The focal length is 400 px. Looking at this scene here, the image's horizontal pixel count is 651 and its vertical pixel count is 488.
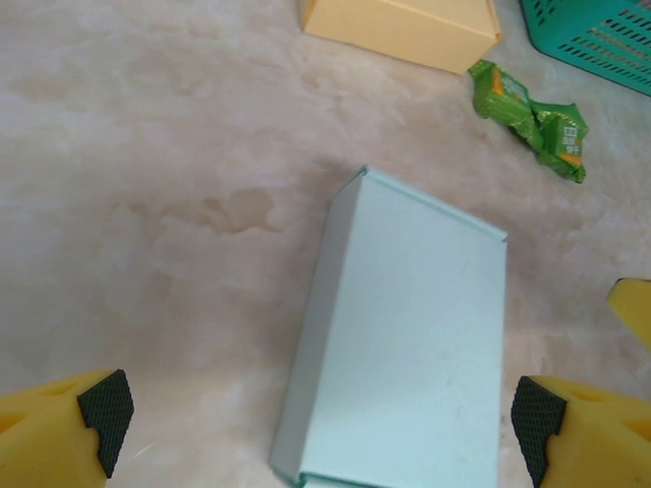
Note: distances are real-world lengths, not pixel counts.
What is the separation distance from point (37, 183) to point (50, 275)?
44mm

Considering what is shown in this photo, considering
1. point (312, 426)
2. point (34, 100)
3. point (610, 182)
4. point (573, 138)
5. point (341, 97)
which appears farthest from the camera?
point (610, 182)

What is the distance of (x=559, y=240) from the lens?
33.1 centimetres

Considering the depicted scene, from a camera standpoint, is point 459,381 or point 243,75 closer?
point 459,381

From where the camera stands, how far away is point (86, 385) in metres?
0.080

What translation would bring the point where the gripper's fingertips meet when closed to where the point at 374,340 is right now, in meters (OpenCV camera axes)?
(0.025, 0.008, 0.090)

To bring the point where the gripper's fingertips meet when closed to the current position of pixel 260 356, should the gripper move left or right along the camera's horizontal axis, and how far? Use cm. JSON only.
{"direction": "left", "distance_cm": 3.0}

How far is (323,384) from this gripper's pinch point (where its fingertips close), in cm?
7.7

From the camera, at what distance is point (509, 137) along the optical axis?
0.344m

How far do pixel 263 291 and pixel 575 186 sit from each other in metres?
0.316

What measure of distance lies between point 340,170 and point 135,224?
4.97 inches

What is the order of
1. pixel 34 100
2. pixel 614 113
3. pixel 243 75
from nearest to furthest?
pixel 34 100 < pixel 243 75 < pixel 614 113

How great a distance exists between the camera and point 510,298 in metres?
0.287

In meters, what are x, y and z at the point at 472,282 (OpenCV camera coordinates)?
(0.084, 0.019, 0.219)

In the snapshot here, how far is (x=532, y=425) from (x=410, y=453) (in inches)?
4.05

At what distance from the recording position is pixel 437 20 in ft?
0.923

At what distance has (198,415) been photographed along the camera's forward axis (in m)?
0.182

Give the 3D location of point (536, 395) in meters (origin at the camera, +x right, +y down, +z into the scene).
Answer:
(0.046, 0.032, 0.084)

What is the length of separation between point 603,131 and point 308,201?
1.202ft

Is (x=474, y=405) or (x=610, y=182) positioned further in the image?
(x=610, y=182)

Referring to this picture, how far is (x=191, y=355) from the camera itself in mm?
188

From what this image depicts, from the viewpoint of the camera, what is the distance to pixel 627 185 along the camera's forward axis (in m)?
0.405

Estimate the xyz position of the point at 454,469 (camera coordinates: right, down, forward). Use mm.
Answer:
(62, 101, 181)

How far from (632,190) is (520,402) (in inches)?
16.85

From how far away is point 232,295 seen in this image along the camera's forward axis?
20.5 cm

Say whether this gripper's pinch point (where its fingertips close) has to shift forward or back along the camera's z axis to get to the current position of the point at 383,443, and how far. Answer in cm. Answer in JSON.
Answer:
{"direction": "forward", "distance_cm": 7.7}

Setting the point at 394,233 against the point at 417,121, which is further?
the point at 417,121
